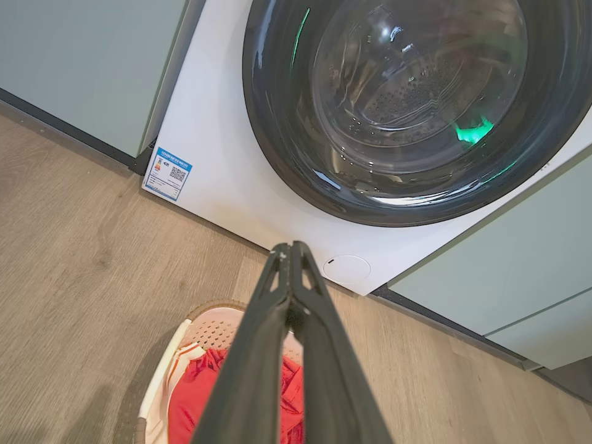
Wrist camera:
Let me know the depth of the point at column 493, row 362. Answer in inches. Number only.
40.9
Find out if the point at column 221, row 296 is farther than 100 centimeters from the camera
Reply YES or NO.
NO.
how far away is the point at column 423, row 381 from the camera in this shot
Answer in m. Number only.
0.801
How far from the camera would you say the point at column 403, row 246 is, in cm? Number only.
66.7
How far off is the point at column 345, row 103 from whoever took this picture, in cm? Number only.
48.1
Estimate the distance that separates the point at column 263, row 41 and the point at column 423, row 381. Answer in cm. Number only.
87.0
